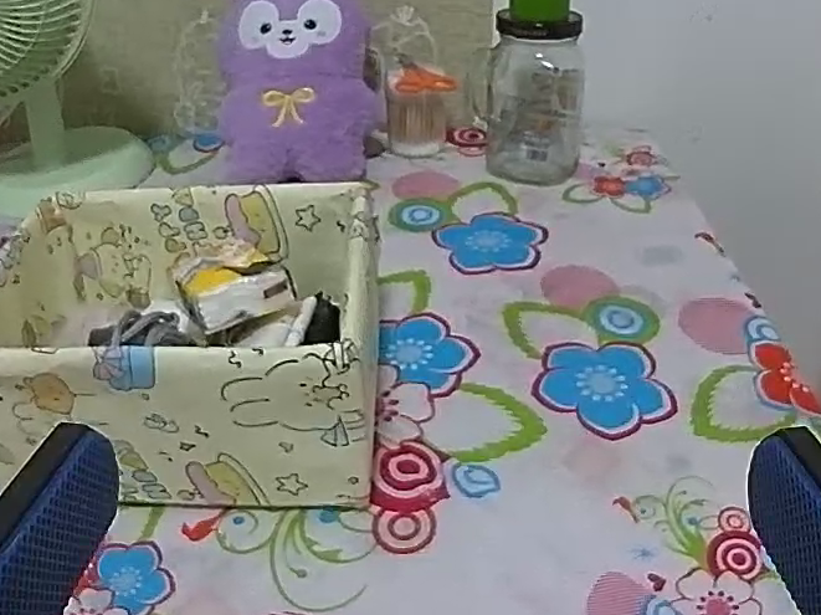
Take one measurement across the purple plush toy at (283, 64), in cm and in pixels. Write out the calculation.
Real size ~ 13.0 cm
Edges: (220, 66), (364, 63)
Size in the image = sqrt((364 - 220)**2 + (66 - 63)**2) = 144 px
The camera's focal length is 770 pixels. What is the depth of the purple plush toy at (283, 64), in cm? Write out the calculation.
Depth = focal length * real size / size in the image = 770 * 13.0 / 144 = 69.5 cm
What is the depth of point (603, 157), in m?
0.707
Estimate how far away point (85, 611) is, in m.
0.280
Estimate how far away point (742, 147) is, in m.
0.811
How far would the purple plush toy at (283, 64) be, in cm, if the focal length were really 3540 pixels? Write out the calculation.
Depth = focal length * real size / size in the image = 3540 * 13.0 / 144 = 319.6 cm
